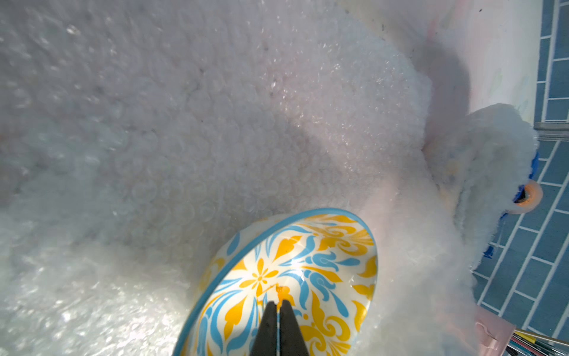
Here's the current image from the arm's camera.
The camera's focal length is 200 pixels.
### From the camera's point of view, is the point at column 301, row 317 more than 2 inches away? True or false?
True

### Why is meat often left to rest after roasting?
Resting helps the meat keep more of its juices when it is cut.

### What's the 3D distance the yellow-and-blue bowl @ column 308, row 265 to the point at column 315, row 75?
Roughly 4.5 inches

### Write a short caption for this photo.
Patterned dish among soap suds

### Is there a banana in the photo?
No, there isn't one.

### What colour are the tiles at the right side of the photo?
The tiles are blue-grey.

